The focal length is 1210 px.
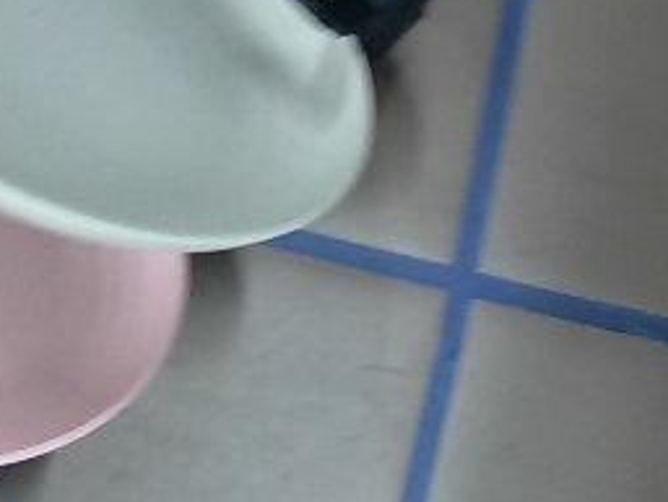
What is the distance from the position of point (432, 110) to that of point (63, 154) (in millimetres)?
151

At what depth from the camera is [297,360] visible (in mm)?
470

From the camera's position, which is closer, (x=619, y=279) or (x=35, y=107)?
(x=35, y=107)

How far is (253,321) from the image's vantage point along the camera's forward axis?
473 millimetres

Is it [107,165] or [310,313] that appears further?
[310,313]

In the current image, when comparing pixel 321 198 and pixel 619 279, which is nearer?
pixel 321 198

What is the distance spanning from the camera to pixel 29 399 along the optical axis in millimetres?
394

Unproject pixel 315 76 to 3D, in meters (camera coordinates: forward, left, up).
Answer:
(0.431, 0.006, 0.061)

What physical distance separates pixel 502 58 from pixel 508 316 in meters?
0.10

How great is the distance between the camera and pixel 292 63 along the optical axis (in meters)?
0.43

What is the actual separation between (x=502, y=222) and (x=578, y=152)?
3.8cm

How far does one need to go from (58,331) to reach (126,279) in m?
0.03

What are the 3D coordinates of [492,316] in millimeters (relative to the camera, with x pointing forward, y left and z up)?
(457, -61, -25)

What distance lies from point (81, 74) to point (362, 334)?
14.6 centimetres

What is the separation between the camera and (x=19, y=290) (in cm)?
42.3

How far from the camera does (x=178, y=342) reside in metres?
0.48

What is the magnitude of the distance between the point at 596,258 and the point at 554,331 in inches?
1.24

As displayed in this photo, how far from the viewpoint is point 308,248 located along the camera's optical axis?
46.8 centimetres

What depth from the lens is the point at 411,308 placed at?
0.46 m

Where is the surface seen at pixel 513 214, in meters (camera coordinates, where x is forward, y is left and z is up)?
(0.454, -0.068, 0.014)

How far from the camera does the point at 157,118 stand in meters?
0.40
